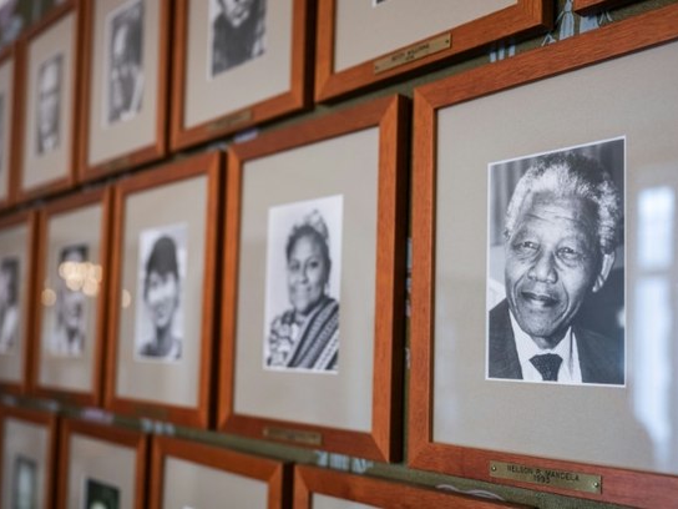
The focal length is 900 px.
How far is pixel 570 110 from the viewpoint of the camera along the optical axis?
761 millimetres

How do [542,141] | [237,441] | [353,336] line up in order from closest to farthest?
[542,141]
[353,336]
[237,441]

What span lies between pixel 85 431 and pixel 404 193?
2.74 feet

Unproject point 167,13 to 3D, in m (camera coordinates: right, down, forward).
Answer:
(-0.25, -0.36, 1.33)

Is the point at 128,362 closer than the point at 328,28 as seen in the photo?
No

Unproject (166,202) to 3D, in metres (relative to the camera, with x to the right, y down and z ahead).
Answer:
(-0.25, -0.08, 1.31)

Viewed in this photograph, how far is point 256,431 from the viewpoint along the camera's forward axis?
1.09 m

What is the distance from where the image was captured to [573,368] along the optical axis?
73cm

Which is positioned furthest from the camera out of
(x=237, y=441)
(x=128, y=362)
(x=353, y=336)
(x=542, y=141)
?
(x=128, y=362)

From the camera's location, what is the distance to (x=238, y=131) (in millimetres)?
1173

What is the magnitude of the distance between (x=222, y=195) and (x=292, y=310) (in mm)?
229

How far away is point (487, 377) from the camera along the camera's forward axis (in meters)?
0.81

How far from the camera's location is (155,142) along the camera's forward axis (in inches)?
52.6

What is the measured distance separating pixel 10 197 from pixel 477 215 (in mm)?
1281

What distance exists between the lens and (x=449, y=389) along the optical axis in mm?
843

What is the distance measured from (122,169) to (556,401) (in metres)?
0.89

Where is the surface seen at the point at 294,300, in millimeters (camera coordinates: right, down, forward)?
(-52, 53, 1046)

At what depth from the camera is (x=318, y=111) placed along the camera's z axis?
1054 millimetres

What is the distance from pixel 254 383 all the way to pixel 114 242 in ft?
1.52

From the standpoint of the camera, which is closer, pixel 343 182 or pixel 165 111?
pixel 343 182

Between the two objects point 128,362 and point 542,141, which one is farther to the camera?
point 128,362

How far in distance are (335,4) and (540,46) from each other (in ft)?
0.98

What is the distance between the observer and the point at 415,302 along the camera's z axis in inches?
34.6
